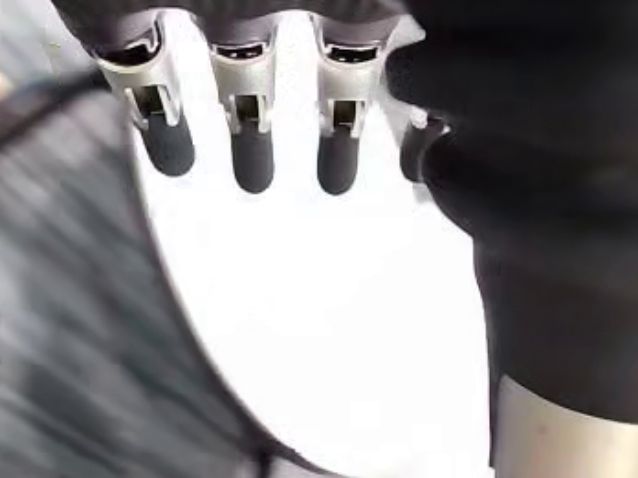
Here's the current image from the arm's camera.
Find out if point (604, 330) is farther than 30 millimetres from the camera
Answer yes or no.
yes
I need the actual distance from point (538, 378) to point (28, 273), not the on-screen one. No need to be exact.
848 millimetres
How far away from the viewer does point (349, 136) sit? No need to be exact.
179 millimetres
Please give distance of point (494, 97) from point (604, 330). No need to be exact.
28 millimetres
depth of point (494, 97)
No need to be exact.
59 millimetres
